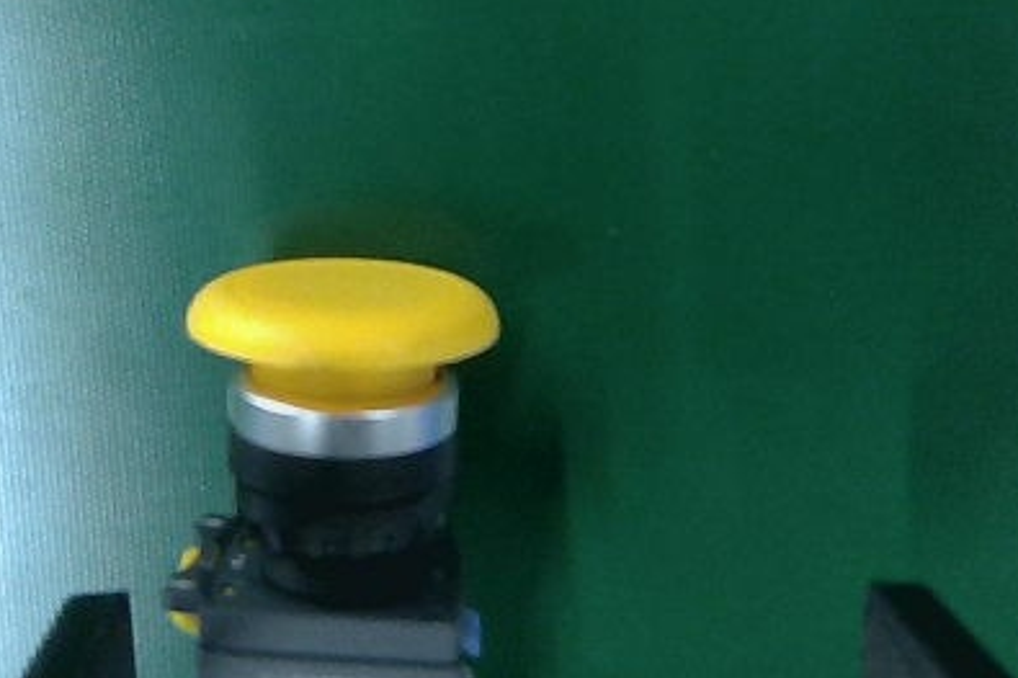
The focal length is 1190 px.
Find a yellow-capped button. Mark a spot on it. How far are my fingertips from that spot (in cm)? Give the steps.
Where the fingertips would meet: pixel (492, 623), depth: about 16.0 cm
Yellow-capped button: pixel (331, 336), depth: about 15.1 cm
Forward = object depth - fingertip depth = 15.1 - 16.0 = -0.9 cm
Right of the fingertips: about -2.1 cm
Down from the fingertips: about -4.0 cm
Distance = sqrt(forward^2 + right^2 + down^2) = sqrt((-0.9)^2 + (-2.1)^2 + (-4.0)^2) = 4.6 cm
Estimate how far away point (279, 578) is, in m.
0.15
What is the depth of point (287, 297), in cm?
15.8
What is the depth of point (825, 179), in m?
0.17
